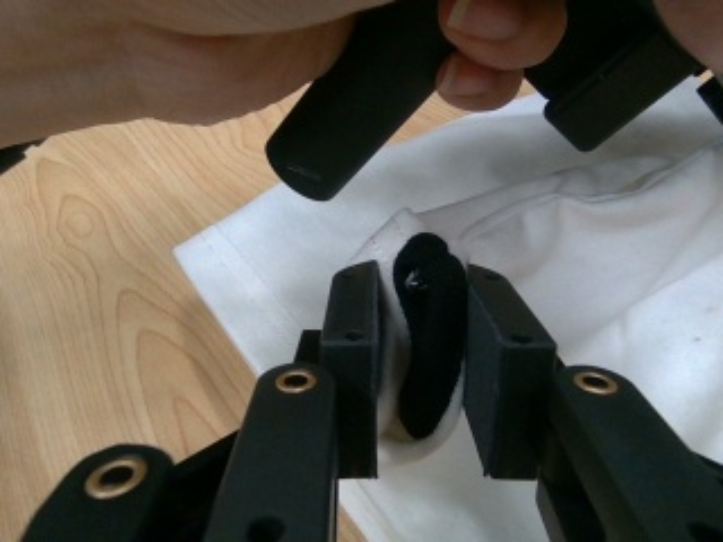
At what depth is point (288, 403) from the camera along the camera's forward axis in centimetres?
6.6

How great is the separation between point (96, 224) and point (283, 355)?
144mm

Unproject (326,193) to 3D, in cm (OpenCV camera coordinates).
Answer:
(-0.9, -2.1, 13.4)

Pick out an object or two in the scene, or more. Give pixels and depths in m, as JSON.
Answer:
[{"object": "white cloth", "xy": [615, 247], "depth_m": 0.142}]

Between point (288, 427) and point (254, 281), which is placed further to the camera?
point (254, 281)

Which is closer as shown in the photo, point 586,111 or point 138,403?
point 586,111

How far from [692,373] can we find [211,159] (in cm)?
24.3

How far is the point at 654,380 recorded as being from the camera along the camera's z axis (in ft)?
0.464

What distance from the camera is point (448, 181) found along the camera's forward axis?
21.9cm

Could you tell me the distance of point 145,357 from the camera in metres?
0.188

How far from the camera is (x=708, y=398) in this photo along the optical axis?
0.138 meters

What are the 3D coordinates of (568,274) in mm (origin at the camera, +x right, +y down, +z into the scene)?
(60, 1, 141)

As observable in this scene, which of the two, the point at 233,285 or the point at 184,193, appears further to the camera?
the point at 184,193

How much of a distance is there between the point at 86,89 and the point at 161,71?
14 mm

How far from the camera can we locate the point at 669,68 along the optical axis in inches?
4.16

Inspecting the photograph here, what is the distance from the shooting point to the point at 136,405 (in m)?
0.175

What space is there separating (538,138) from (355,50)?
0.145 meters

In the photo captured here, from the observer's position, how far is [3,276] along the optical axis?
23.7cm
